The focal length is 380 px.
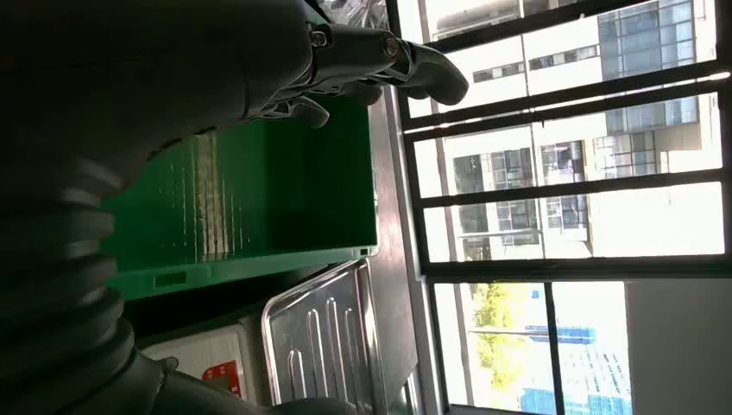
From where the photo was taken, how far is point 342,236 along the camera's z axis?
54.0 cm

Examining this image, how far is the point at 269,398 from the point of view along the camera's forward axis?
33.6 cm

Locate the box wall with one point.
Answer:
(260, 199)
